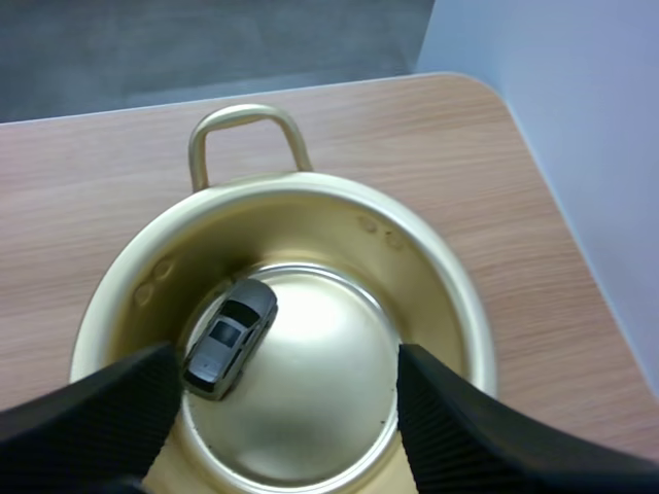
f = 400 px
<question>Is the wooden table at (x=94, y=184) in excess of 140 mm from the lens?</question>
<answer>yes</answer>
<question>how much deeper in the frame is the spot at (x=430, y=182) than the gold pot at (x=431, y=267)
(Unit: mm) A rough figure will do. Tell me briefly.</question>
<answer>Something like 101 mm.</answer>
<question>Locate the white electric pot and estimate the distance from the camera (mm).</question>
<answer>The camera can't see the white electric pot from here.</answer>
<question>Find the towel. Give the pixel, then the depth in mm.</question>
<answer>I'd need a view that shows the towel, and this one doesn't.</answer>
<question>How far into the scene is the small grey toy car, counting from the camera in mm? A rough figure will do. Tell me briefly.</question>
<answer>Approximately 210 mm.</answer>
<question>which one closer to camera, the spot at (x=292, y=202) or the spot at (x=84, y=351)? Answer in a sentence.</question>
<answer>The spot at (x=84, y=351) is nearer.</answer>
